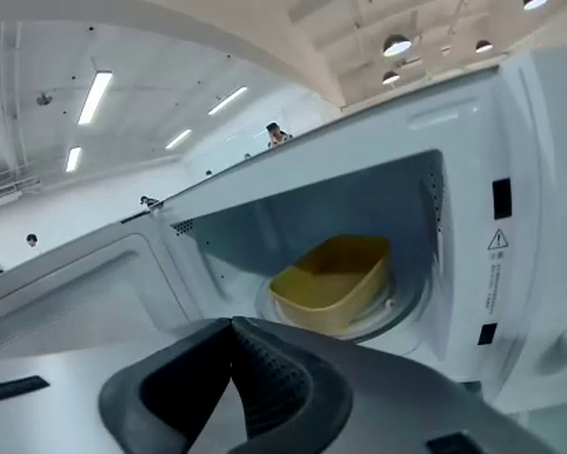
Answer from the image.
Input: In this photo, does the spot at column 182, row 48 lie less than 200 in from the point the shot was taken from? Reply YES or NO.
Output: YES.
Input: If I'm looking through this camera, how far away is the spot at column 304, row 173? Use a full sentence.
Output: The camera is separated from the spot at column 304, row 173 by 15.0 cm.
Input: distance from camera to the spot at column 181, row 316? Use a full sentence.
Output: In camera coordinates, the spot at column 181, row 316 has a depth of 26.2 cm.
